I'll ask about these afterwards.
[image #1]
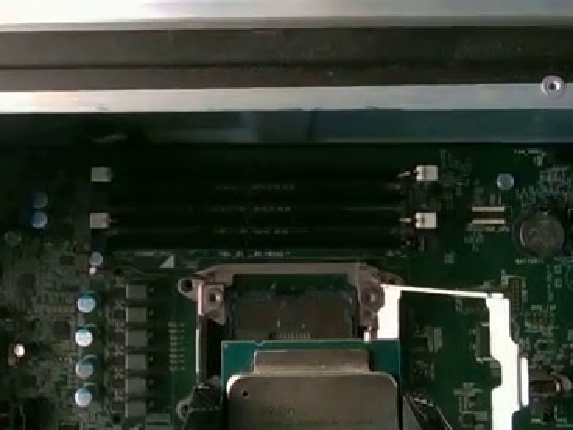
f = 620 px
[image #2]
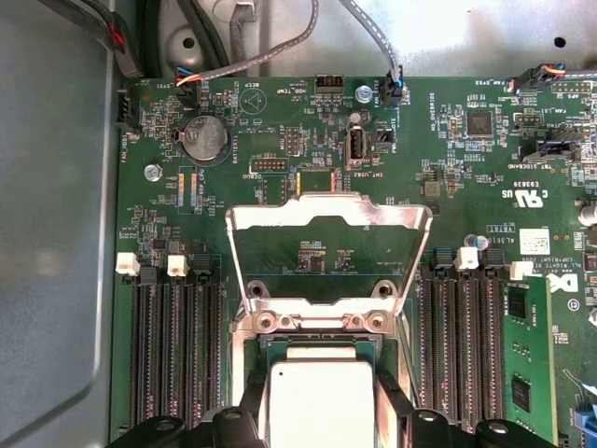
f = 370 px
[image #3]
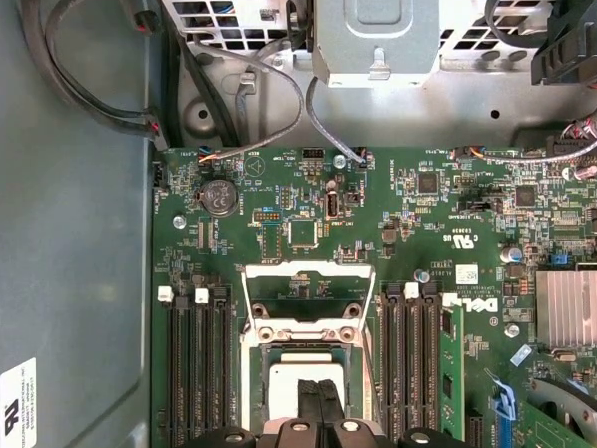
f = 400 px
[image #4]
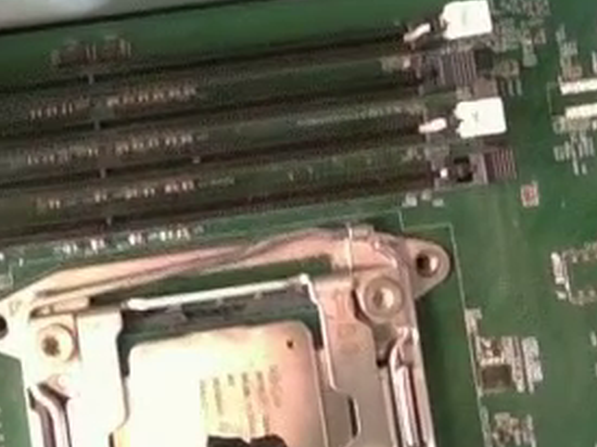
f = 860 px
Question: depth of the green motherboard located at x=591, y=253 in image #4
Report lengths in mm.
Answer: Approximately 199 mm

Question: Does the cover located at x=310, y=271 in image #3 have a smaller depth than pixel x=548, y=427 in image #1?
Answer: Yes

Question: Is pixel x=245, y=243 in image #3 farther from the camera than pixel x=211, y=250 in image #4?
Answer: Yes

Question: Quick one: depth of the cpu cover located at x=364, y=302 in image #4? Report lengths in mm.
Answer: Approximately 186 mm

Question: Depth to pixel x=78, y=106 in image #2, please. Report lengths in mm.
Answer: Approximately 140 mm

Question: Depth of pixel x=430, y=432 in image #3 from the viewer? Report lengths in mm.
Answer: Approximately 101 mm

